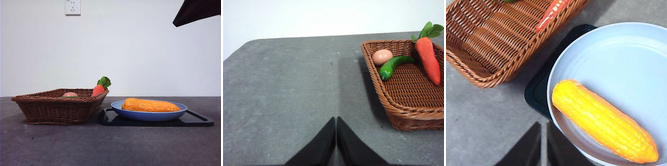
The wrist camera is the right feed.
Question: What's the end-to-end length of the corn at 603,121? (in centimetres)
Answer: 13.5 cm

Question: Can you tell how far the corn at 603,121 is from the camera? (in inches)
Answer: 11.0 in

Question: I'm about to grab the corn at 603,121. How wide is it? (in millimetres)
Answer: 44 mm

